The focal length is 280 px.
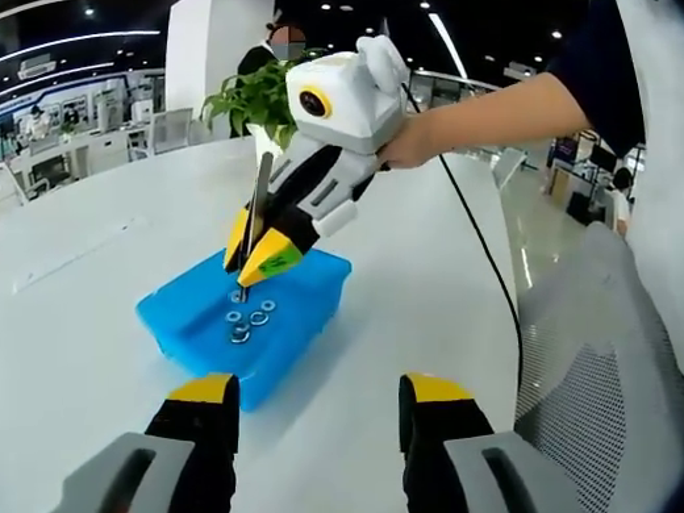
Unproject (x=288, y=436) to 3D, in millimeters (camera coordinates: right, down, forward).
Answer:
(-35, 127, 164)

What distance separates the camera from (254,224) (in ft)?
0.632

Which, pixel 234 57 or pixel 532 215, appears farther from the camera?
pixel 532 215

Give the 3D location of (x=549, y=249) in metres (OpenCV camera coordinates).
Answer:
(2.292, -0.069, 2.435)

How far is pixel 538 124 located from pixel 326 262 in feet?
0.842

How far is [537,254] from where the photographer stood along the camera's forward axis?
228.4 cm

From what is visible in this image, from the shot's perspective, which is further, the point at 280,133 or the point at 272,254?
the point at 280,133

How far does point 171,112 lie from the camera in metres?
1.865

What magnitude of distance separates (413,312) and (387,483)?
186mm

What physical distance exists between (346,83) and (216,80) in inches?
128.85

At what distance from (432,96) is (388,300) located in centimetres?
603.2

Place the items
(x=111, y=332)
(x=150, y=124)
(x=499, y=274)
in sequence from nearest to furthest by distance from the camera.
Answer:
1. (x=111, y=332)
2. (x=499, y=274)
3. (x=150, y=124)

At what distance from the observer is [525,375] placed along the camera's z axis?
24.0 cm

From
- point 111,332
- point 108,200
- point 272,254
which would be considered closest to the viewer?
point 272,254

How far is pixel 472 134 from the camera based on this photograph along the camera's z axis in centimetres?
21.9

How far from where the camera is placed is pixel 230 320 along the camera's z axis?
0.804 ft

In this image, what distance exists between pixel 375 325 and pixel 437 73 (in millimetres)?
5996

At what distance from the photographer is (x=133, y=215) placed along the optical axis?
16.28 inches

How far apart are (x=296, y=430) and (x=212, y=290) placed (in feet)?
0.520

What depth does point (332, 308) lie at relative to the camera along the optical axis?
263 mm

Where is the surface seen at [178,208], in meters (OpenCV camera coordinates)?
(-0.308, -0.091, 0.455)

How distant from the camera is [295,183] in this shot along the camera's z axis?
0.693 ft

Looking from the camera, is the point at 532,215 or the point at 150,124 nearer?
the point at 150,124
